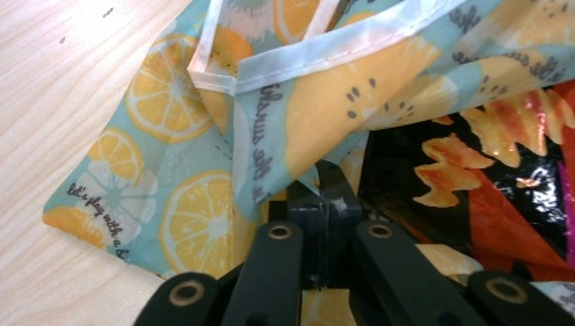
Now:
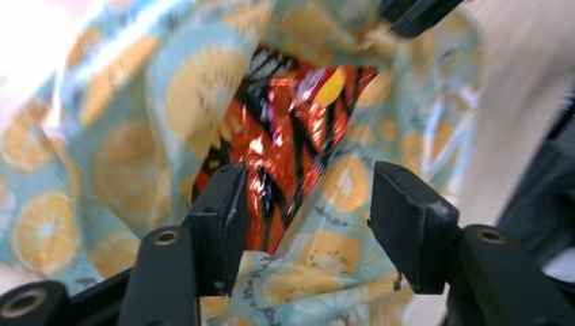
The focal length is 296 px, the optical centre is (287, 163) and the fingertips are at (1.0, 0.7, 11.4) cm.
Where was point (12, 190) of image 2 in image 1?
[151, 168]
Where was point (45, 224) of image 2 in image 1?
[213, 218]
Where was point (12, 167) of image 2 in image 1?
[147, 133]
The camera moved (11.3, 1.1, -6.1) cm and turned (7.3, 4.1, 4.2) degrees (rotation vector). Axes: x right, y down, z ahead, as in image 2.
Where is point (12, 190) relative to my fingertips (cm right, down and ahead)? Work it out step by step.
Match in image 1: (151, 168)
Lens distortion: small
Corrected for the turn = (151, 168) rotated by (-7.3, -4.1, -4.2) degrees = (125, 218)
Disparity in x = 125 - 12 = 113 px
Pixels from centre = 125 - 287 = -162 px
Depth = (focal length * move right - pixels from centre * move ahead) / disparity = (296 * 11.3 - (-162) * (-6.1)) / 113 = (3344.8 - 988.2) / 113 = 2356.6 / 113 = 20.9 cm
Right of the camera ~ -19.7 cm
Down from the camera ~ 2.0 cm
From the fingertips = (right, down, depth) - fingertips = (-19.7, 2.0, 20.9) - (1.0, 0.7, 11.4) = (-20.7, 1.3, 9.5) cm
Would closing now pinch that exact spot? no
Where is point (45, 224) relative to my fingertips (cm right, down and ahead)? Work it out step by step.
Match in image 1: (213, 218)
Lens distortion: small
Corrected for the turn = (213, 218) rotated by (-7.3, -4.1, -4.2) degrees = (193, 266)
Disparity in x = 193 - 45 = 148 px
Pixels from centre = 193 - 287 = -94 px
Depth = (focal length * move right - pixels from centre * move ahead) / disparity = (296 * 11.3 - (-94) * (-6.1)) / 148 = (3344.8 - 573.4) / 148 = 2771.4 / 148 = 18.7 cm
Right of the camera ~ -15.5 cm
Down from the camera ~ 3.9 cm
From the fingertips = (right, down, depth) - fingertips = (-15.5, 3.9, 18.7) - (1.0, 0.7, 11.4) = (-16.5, 3.2, 7.3) cm
Would closing now pinch that exact spot? no
